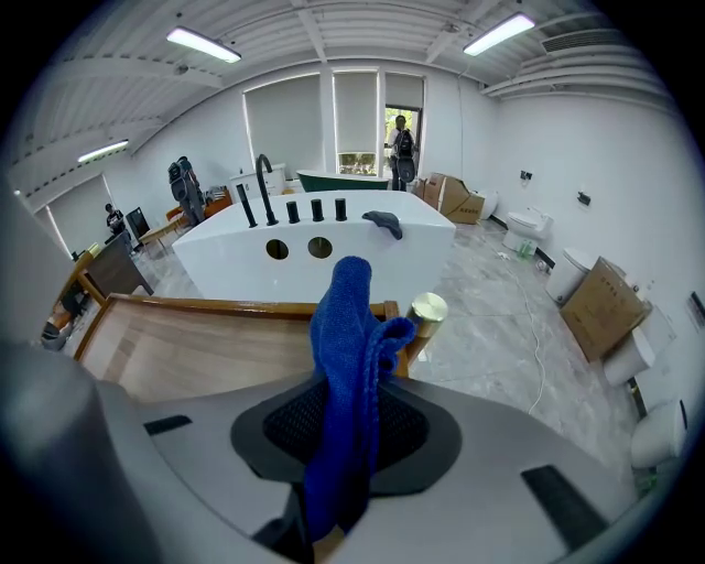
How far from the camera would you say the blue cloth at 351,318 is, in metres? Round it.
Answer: 0.10 m
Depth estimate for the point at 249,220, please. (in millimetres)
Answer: 650 mm
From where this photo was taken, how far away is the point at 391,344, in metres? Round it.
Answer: 0.10 m
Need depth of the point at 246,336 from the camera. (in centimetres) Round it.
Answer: 15 cm
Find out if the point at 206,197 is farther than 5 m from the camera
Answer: no
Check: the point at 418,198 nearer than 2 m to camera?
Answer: yes
